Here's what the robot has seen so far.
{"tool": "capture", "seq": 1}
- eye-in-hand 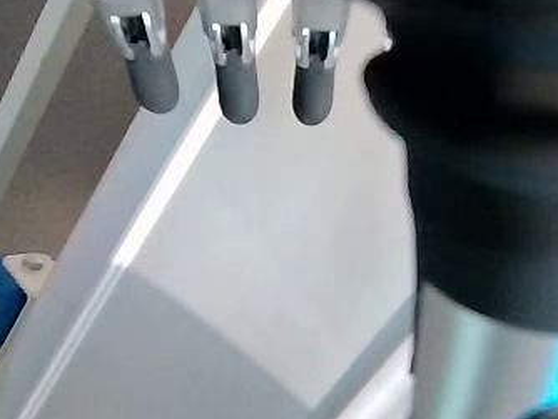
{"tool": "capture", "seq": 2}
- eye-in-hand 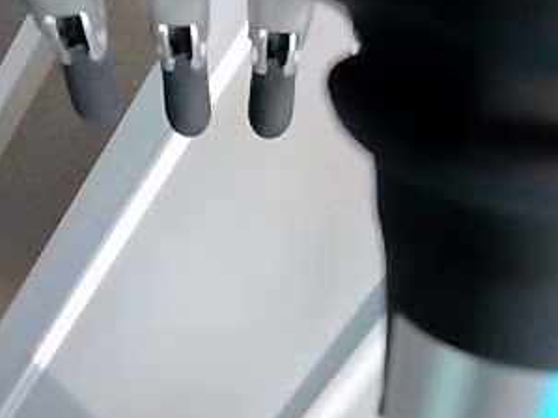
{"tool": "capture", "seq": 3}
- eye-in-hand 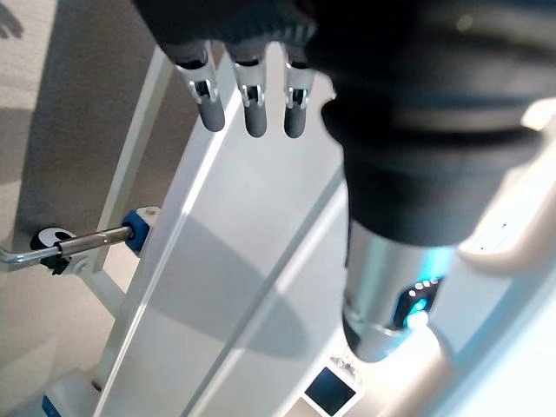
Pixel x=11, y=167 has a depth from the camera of 56.3 cm.
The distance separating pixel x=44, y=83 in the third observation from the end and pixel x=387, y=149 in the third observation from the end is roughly 55.9 cm.
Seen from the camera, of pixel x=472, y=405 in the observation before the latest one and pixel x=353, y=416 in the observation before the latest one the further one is pixel x=353, y=416 in the observation before the latest one.
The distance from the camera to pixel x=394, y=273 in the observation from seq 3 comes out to 7.8 cm.
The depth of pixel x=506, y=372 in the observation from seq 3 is 17.7 cm.
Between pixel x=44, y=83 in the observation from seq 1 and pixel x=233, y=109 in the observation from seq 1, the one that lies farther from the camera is pixel x=44, y=83 in the observation from seq 1.
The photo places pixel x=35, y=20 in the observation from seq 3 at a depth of 46.3 cm.
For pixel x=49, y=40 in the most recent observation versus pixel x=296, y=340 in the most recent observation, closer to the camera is pixel x=296, y=340 in the most recent observation.
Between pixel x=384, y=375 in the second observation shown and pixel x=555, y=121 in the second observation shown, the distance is 4.1 cm.
